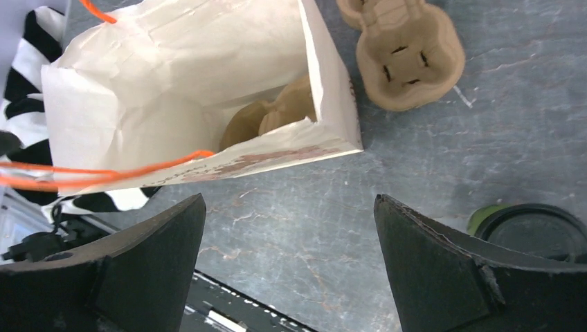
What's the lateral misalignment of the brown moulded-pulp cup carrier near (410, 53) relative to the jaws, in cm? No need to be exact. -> Estimate: 15 cm to the right.
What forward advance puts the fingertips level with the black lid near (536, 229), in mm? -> 39 mm or so.
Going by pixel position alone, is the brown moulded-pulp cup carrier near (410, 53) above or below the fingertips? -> The brown moulded-pulp cup carrier near (410, 53) appears above the fingertips in the picture.
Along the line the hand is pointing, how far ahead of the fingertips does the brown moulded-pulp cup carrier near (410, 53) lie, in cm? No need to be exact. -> 26 cm in the pointing direction.
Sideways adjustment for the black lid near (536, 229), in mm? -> Approximately 214 mm to the right.
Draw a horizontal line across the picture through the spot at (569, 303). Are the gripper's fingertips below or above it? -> In the picture, the gripper's fingertips are above the spot at (569, 303).
